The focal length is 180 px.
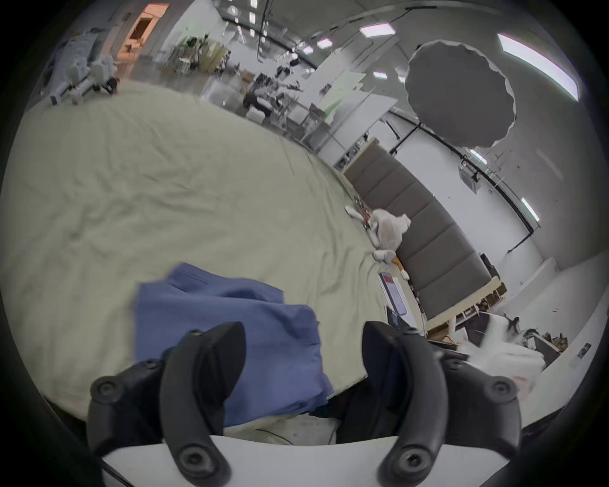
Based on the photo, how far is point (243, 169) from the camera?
447mm

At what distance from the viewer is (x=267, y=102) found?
9.786 feet

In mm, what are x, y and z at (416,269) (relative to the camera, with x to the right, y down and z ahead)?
(540, 122, 760)

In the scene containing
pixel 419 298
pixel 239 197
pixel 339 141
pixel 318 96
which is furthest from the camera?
pixel 318 96

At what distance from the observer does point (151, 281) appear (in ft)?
0.523

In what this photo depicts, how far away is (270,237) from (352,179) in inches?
40.27

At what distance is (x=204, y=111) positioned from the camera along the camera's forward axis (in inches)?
21.50

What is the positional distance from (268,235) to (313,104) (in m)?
3.894

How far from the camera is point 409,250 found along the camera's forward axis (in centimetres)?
80.6

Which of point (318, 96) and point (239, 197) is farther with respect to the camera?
point (318, 96)

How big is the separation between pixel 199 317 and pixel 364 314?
0.348 m

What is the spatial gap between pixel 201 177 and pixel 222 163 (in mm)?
105

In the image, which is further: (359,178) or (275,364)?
(359,178)

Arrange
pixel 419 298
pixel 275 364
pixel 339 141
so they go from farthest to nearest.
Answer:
1. pixel 339 141
2. pixel 419 298
3. pixel 275 364

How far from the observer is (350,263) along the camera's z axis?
19.33 inches

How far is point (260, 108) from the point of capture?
115.17 inches

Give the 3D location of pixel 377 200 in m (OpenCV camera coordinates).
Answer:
(0.436, -0.258, 1.004)

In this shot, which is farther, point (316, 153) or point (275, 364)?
point (316, 153)

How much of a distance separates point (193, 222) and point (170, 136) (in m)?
0.310

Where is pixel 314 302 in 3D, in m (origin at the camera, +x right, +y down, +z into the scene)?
(0.017, 0.106, 0.314)

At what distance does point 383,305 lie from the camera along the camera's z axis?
18.70 inches

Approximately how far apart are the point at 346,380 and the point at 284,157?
788 mm

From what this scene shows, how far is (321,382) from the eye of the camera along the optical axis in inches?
7.87
